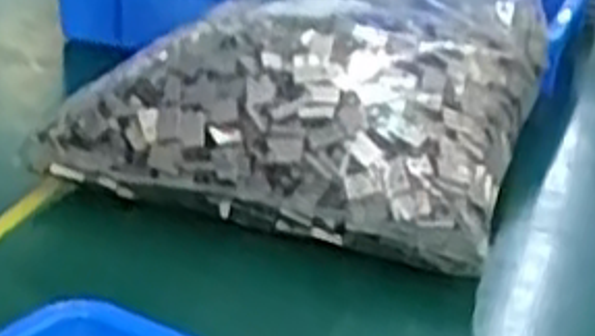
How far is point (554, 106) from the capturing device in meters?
0.762

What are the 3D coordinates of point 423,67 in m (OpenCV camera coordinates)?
(0.063, -0.050, 0.595)

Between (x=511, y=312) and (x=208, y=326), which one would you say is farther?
(x=208, y=326)

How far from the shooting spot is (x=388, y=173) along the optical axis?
0.551 m

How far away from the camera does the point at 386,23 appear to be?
24.43 inches

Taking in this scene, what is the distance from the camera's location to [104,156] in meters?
0.591

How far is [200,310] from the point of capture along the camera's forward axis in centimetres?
59.7

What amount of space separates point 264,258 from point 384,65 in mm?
112

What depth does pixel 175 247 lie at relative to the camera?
1.960 ft

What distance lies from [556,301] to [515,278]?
0.027 meters

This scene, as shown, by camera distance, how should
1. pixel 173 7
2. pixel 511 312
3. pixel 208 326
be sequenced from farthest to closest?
1. pixel 173 7
2. pixel 208 326
3. pixel 511 312

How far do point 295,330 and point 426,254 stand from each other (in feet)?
0.260

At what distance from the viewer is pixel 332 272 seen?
1.902ft

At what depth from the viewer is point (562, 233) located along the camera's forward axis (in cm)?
62.5

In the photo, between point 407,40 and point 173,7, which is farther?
point 173,7

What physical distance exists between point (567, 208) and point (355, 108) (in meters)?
0.150

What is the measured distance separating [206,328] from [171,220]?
57 millimetres

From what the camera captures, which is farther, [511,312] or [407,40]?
[407,40]

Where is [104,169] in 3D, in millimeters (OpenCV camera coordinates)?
(-95, 1, 593)

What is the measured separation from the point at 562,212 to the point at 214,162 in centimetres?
19.5

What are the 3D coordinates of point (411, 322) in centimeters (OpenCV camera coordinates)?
(5.4, 7.3, 55.9)

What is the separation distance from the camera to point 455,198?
54.6 centimetres

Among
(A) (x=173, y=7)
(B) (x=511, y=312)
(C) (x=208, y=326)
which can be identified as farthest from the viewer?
(A) (x=173, y=7)
